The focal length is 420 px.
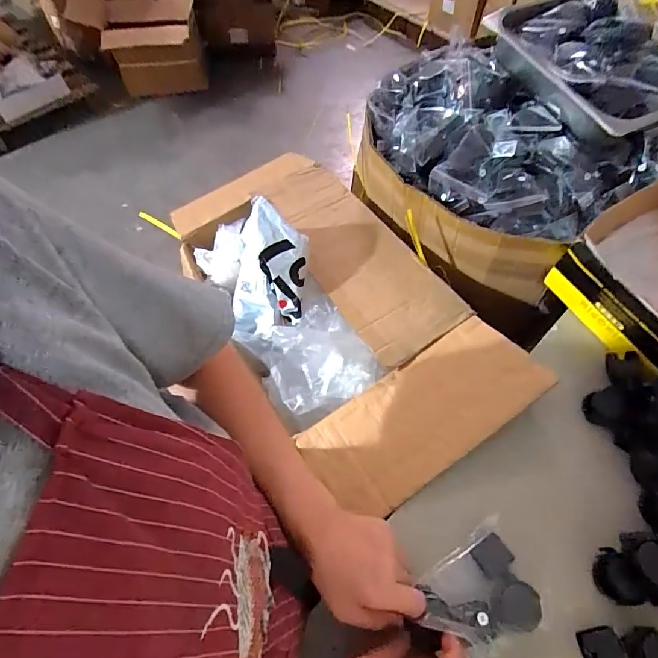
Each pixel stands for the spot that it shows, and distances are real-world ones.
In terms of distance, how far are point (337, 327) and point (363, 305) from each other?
0.179 ft

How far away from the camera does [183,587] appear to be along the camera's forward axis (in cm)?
21.9

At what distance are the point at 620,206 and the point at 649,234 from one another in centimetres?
15.4

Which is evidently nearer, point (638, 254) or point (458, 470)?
point (458, 470)

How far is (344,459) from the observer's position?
1.792ft

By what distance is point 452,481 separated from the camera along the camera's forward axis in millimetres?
489

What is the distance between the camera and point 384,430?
55.4cm

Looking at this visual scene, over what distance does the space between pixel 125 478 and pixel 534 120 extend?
30.23 inches

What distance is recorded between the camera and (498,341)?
22.80 inches

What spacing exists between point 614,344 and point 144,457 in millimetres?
591

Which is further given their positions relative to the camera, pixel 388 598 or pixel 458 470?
pixel 458 470

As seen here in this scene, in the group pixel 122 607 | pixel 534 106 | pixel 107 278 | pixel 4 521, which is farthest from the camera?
pixel 534 106

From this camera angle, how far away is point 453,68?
746 mm

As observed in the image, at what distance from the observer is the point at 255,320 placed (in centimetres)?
75.9

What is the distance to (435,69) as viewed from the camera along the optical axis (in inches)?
29.50

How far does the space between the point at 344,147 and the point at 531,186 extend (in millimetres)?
1713

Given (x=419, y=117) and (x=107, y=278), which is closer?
(x=107, y=278)

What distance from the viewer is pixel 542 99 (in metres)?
0.665

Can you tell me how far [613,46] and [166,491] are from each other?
2.834ft

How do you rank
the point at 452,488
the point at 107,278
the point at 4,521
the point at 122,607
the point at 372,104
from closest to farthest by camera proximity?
the point at 4,521
the point at 122,607
the point at 107,278
the point at 452,488
the point at 372,104

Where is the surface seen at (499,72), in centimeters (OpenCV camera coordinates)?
(30.2, -45.3, 72.1)

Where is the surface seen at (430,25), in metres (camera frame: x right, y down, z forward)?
(0.588, -1.748, 2.366)

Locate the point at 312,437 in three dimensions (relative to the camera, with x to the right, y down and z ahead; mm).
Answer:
(-22, 151, 590)
